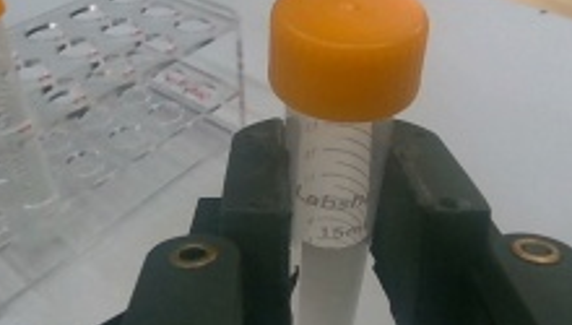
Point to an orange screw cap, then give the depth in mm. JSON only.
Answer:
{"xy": [347, 53], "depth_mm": 62}

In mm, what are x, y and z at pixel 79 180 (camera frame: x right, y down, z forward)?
(-90, 8, 246)

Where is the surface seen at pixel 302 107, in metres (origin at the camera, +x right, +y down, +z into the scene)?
(0.002, -0.007, 0.069)

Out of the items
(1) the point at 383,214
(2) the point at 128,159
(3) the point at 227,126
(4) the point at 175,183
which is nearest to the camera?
(1) the point at 383,214

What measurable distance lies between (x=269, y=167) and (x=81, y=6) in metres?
0.241

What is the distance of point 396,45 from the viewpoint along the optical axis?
0.209ft

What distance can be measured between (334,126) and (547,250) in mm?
33

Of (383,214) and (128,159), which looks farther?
(128,159)

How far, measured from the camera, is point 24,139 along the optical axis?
21.0cm

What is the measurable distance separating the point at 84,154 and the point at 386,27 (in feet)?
0.720

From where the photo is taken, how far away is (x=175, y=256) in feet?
0.228

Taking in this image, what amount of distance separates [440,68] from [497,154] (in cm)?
8.9

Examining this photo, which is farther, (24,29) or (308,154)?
(24,29)

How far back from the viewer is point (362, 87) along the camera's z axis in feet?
0.215

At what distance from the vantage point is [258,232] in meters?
0.072

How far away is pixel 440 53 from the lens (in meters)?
0.384

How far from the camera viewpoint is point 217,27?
0.266m

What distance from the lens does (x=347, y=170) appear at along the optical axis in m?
0.076
